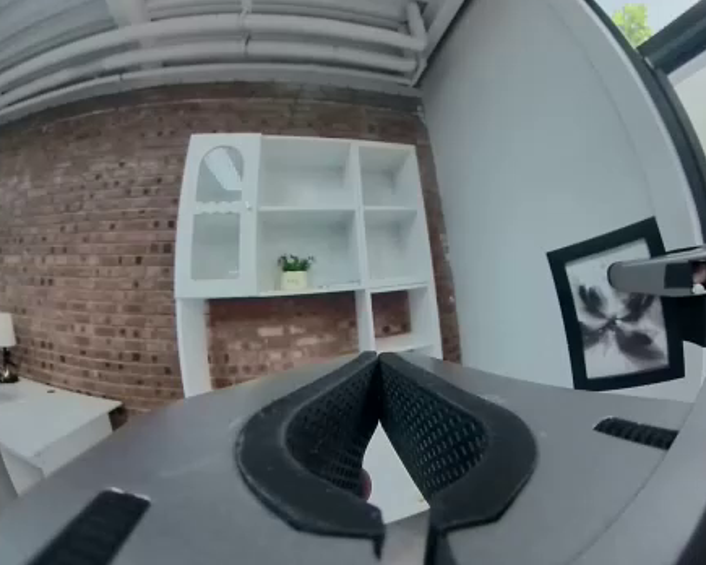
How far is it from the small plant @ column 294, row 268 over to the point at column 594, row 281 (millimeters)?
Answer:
997
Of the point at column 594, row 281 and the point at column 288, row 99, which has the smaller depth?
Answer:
point at column 594, row 281
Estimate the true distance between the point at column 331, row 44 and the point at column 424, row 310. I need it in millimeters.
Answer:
1501
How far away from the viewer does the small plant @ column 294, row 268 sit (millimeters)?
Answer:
1048
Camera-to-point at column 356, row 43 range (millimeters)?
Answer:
1010
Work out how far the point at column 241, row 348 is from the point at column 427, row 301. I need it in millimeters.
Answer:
886
